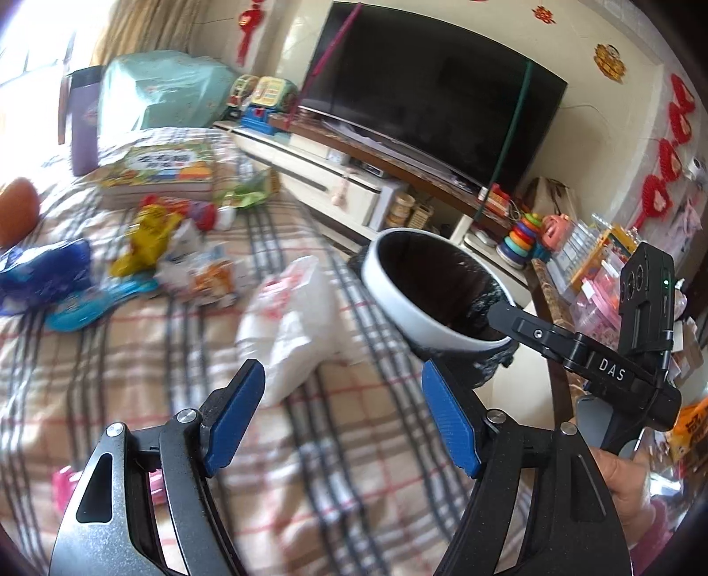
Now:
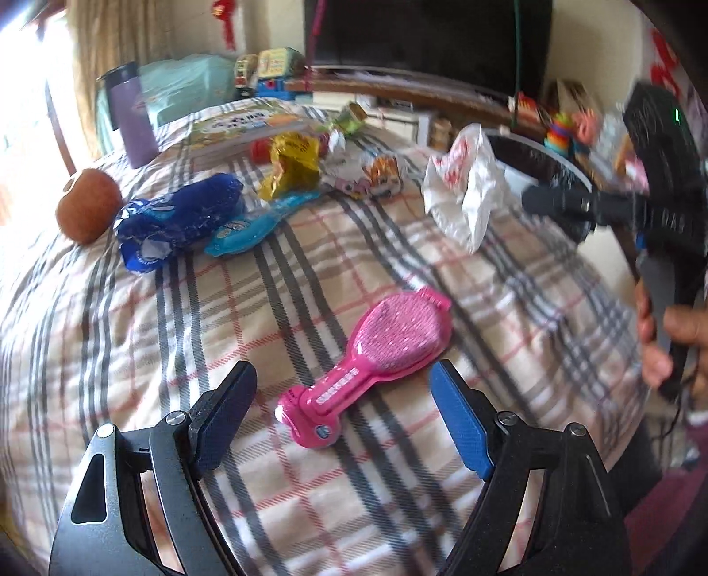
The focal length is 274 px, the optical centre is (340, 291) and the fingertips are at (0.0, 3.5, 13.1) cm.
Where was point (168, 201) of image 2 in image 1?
[31, 262]
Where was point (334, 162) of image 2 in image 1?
[173, 257]
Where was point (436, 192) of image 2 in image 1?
[258, 322]
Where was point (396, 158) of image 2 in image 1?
[234, 266]
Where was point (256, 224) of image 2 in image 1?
[87, 308]
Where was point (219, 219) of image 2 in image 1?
[65, 290]
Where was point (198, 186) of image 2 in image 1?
[59, 252]
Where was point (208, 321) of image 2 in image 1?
[34, 384]
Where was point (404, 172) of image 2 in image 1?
[246, 281]
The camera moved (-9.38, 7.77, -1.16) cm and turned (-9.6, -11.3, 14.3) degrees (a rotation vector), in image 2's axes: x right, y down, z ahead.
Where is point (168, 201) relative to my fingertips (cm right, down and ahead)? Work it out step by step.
Match in image 1: (31, 262)
Lens distortion: too large to triangulate
Depth ≈ 15.7 cm
Right of the camera ≈ -12.0 cm
Down from the camera ≈ -6.3 cm
From the fingertips = (right, down, depth) - fingertips = (-12.0, -6.3, 15.7) - (0.0, 3.5, 13.1) = (-12.0, -9.8, 2.6) cm
Between the fingers? no
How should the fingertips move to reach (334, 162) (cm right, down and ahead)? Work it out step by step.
Match in image 1: (173, 257)
Lens distortion: too large to triangulate
Depth ≈ 21.1 cm
Right of the camera ≈ -0.5 cm
Down from the camera ≈ -10.7 cm
From the fingertips = (right, down, depth) - fingertips = (-0.5, -10.7, 21.1) - (0.0, 3.5, 13.1) = (-0.5, -14.2, 8.0) cm
Between the fingers? no
